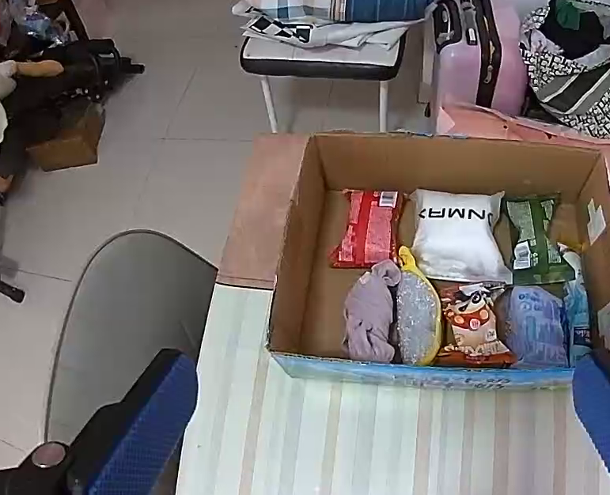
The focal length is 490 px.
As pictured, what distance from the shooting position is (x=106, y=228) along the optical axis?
1.605 meters

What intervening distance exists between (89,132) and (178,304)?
56.94 inches

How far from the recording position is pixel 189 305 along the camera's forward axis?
0.613m

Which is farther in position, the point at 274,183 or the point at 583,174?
the point at 274,183

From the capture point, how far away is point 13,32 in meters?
1.631

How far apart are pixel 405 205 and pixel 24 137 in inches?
67.58

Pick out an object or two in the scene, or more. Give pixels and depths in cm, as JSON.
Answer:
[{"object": "cardboard box", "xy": [301, 246], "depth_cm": 52.6}]

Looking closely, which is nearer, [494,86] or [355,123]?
[494,86]

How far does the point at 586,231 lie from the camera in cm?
50.7

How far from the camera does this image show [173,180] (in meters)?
1.651

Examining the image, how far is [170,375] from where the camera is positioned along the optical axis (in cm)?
10.9

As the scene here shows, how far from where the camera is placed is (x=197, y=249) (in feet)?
4.907

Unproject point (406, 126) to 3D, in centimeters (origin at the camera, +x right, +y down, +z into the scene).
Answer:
(34.2, -41.2, 159.3)

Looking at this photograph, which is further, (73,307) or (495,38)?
(495,38)

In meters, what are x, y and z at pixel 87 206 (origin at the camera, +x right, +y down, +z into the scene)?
(-0.815, -0.136, 1.673)

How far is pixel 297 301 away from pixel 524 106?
949 mm

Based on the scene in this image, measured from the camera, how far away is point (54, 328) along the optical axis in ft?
4.800

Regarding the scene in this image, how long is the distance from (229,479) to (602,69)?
1253 mm
